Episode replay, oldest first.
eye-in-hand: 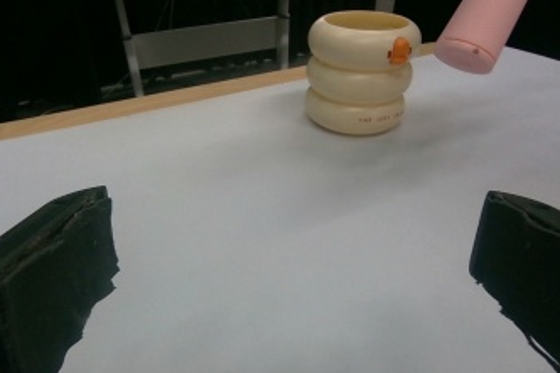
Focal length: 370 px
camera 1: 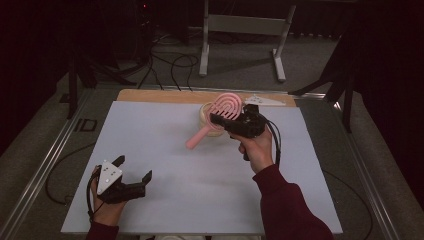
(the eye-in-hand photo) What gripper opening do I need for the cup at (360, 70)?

Approx. 96 mm.

